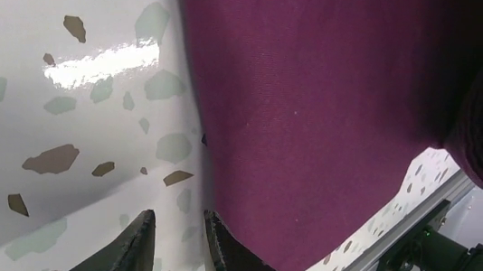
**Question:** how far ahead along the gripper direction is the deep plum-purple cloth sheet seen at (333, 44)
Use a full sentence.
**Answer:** In the gripper's forward direction, the gap from the tips to the deep plum-purple cloth sheet seen at (333, 44) measures 8 cm.

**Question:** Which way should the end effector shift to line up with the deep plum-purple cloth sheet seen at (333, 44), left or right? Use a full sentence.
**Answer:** In this image, the deep plum-purple cloth sheet seen at (333, 44) sits on the gripper's right.

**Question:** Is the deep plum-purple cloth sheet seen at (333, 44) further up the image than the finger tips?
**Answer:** Yes.

